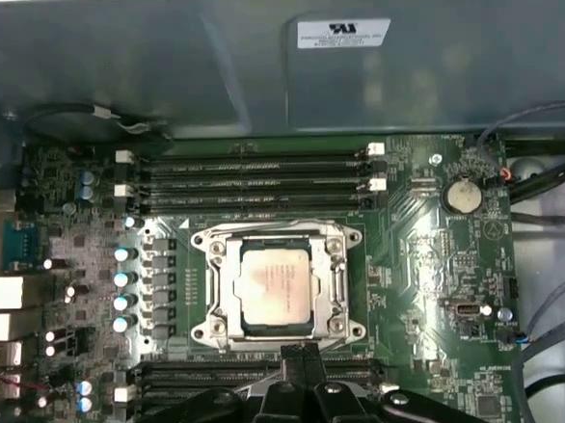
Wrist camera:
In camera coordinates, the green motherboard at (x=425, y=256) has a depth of 0.230 m.
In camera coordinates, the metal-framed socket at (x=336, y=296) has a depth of 0.222 m.
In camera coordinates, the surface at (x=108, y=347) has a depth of 0.227 m.
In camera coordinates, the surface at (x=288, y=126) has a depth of 0.223 m.
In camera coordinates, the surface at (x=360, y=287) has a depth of 0.229 m.
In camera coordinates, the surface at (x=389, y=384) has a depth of 0.210 m.
